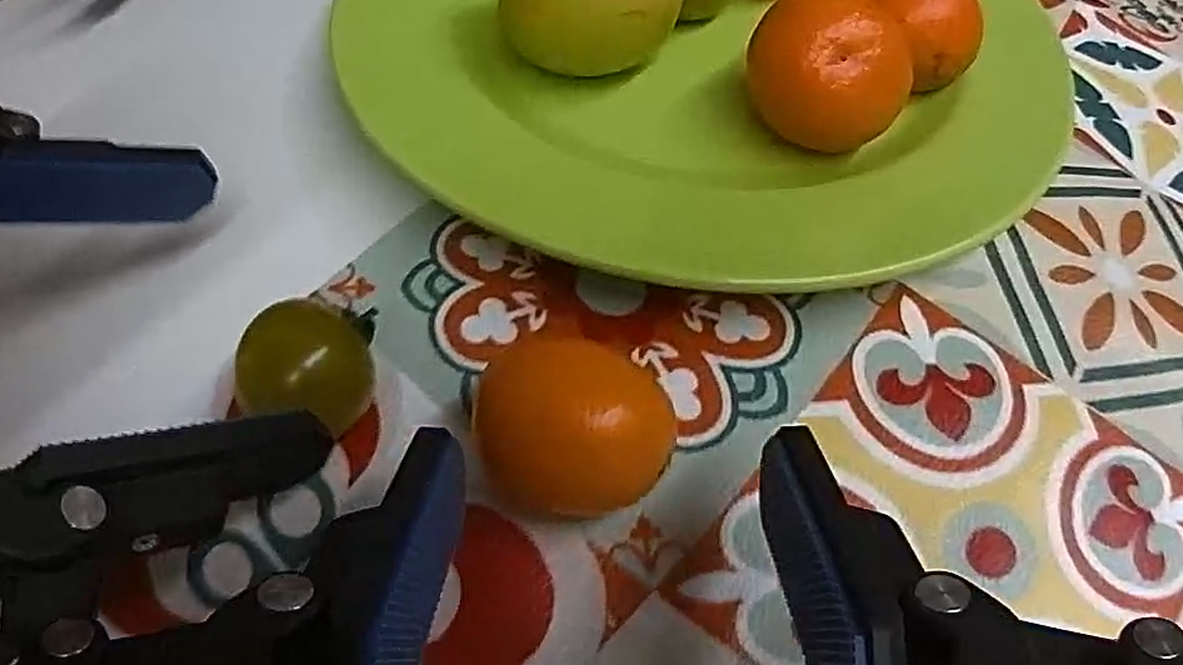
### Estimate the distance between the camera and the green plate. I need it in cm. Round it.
That's 18 cm.

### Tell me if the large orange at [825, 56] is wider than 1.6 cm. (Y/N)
Y

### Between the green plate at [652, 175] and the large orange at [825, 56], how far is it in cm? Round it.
Roughly 5 cm.

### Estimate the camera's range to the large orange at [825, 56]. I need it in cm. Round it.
Somewhere near 17 cm.

